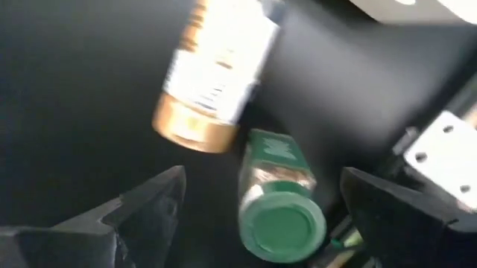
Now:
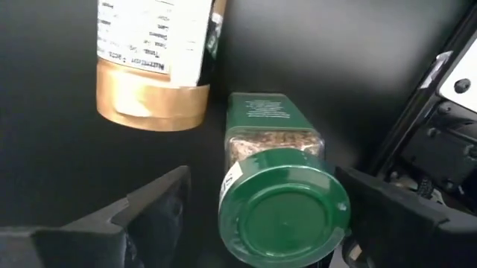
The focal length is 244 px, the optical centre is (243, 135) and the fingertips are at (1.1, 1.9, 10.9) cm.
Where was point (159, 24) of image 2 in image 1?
[219, 83]
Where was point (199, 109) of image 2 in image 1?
[228, 140]
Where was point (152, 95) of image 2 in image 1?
[200, 126]
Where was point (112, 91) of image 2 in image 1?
[170, 117]
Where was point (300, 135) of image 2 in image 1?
[301, 173]
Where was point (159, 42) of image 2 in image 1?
[216, 93]
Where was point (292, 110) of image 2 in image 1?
[297, 153]
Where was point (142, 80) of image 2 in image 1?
[197, 115]
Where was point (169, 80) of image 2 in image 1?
[214, 117]
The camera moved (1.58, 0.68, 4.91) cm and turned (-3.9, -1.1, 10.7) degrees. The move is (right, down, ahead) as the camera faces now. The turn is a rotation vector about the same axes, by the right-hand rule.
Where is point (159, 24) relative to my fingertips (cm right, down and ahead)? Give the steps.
Match in image 1: (219, 83)
Lens distortion: small
With the camera's turn undone = (219, 83) rotated by (3.9, 1.1, -10.7) degrees = (212, 71)
Shift in x = 212 - 159 = 53 px
Pixels from centre = 212 - 243 = -31 px
Depth = (focal length × move right - pixels from centre × move ahead) / shift = (244 × 1.58 - (-31) × 4.91) / 53 = (385.52 - (-152.21)) / 53 = 537.73 / 53 = 10.1 cm
Right of the camera = (x - centre x) × depth / focal length = (159 - 243) × 10.1 / 244 = -3.5 cm
Down from the camera = (y - centre y) × depth / focal length = (24 - 135) × 10.1 / 244 = -4.6 cm
Offset = (right, down, depth) - fingertips = (-3.5, -4.6, 10.1) - (1.1, 1.9, 10.9) = (-4.6, -6.5, -0.8) cm
If I closed now, would that point be between the fingertips? no
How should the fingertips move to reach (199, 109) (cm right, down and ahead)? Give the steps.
Match in image 1: (228, 140)
Lens distortion: small
With the camera's turn undone = (228, 140) rotated by (3.9, 1.1, -10.7) degrees = (232, 126)
Shift in x = 232 - 199 = 33 px
Pixels from centre = 232 - 243 = -11 px
Depth = (focal length × move right - pixels from centre × move ahead) / shift = (244 × 1.58 - (-11) × 4.91) / 33 = (385.52 - (-54.01)) / 33 = 439.53 / 33 = 13.3 cm
Right of the camera = (x - centre x) × depth / focal length = (199 - 243) × 13.3 / 244 = -2.4 cm
Down from the camera = (y - centre y) × depth / focal length = (109 - 135) × 13.3 / 244 = -1.4 cm
Offset = (right, down, depth) - fingertips = (-2.4, -1.4, 13.3) - (1.1, 1.9, 10.9) = (-3.5, -3.3, 2.4) cm
If I closed now, would that point be between the fingertips? no
